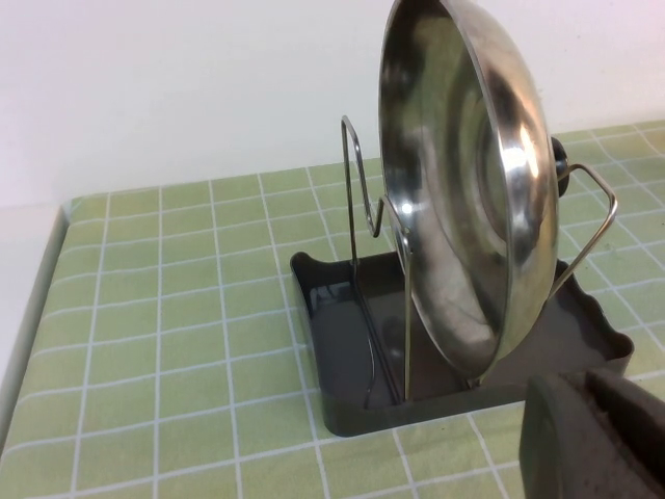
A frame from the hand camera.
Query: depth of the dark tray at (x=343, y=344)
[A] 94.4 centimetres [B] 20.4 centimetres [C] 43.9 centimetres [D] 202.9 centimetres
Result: [C]
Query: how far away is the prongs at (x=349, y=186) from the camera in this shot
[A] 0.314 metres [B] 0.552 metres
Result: [B]
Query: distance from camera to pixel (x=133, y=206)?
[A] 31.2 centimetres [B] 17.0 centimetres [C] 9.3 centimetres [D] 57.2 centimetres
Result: [D]
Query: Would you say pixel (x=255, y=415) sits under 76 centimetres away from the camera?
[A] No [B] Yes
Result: [B]
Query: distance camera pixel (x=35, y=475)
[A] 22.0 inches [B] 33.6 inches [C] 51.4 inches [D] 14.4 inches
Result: [D]
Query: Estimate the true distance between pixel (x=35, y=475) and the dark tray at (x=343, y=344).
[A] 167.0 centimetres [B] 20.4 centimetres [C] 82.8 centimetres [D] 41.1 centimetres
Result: [B]
